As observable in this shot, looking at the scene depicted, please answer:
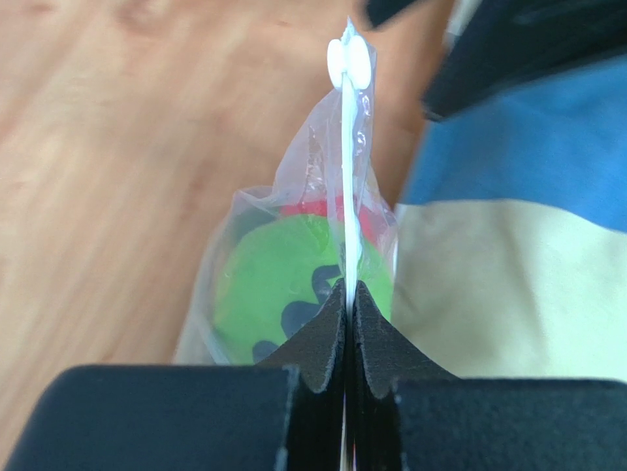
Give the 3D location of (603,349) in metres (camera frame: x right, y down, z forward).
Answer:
(0.166, 0.065, 0.226)

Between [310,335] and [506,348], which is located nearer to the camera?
[310,335]

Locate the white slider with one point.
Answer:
[349, 61]

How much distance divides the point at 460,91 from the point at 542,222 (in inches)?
6.00

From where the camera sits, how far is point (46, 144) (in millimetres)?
344

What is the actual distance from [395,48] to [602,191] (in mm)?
253

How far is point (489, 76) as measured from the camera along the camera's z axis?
0.129 m

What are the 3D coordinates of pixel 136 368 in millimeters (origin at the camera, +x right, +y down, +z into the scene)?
(-14, 11, 36)

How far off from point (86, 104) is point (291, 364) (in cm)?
35.1

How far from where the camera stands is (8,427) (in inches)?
12.00

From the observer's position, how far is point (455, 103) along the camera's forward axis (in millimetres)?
134

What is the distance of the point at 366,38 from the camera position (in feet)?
1.357

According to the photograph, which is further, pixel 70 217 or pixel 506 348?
pixel 70 217

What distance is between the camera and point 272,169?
372 millimetres

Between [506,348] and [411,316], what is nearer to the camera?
[506,348]

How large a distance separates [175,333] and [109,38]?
24.9 centimetres

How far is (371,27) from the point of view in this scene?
176mm

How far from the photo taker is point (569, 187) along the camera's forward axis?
0.815 feet
